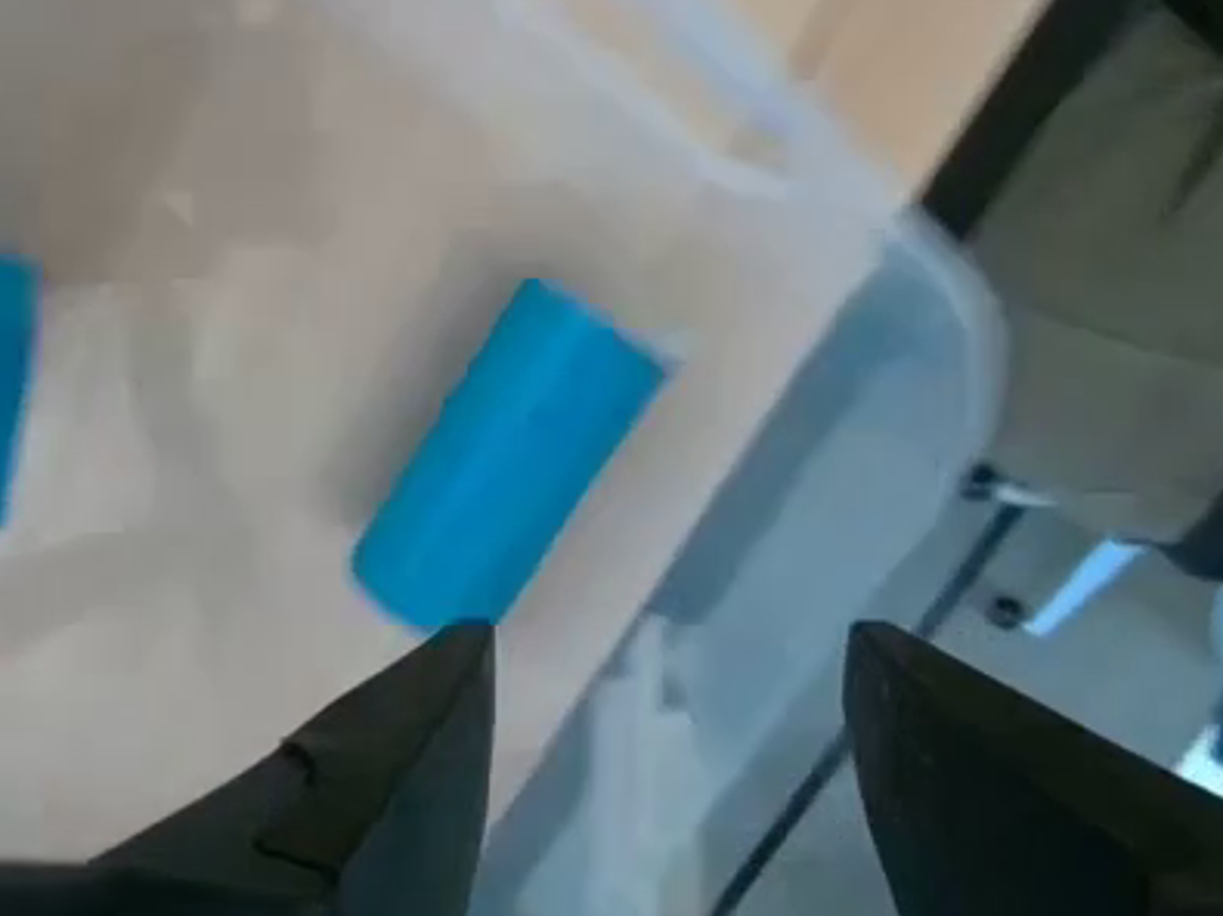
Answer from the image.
1. Depth reading at the blue cylinder-like block?
(1) 17.2cm
(2) 4.0cm
(3) 8.3cm
(1) 17.2cm
2. I'm about to grab the blue cylinder-like block. How wide is it?
(1) 1.8cm
(2) 2.9cm
(3) 1.2cm
(2) 2.9cm
3. Measure longest side of the blue cylinder-like block.
(1) 3.0cm
(2) 2.0cm
(3) 6.5cm
(4) 4.4cm
(3) 6.5cm
4. Tell me the distance from the camera to the white bin.
(1) 9.2cm
(2) 16.4cm
(2) 16.4cm
